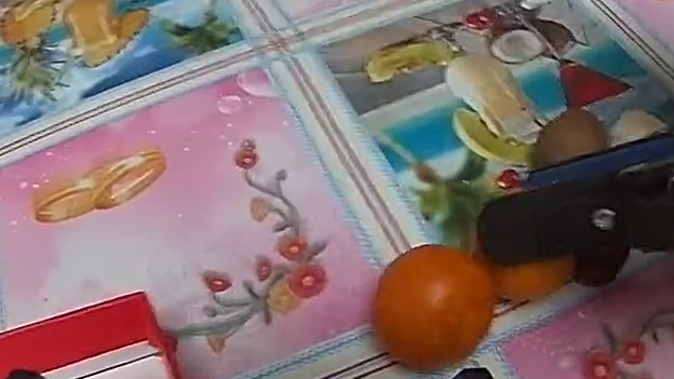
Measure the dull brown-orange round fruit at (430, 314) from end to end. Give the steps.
True size ≈ 3.4 cm
Opposite edges: (412, 368), (453, 246)
Apparent size = √((453 - 412)² + (368 - 246)²) = 129 px
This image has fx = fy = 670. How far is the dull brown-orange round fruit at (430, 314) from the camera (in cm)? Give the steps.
Depth = focal length × true size / apparent size = 670 × 3.4 / 129 = 17.7 cm
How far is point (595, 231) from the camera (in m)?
0.14
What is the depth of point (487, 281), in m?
0.17
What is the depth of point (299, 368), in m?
0.19
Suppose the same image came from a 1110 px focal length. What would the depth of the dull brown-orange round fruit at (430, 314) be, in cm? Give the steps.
Depth = focal length × true size / apparent size = 1110 × 3.4 / 129 = 29.3 cm
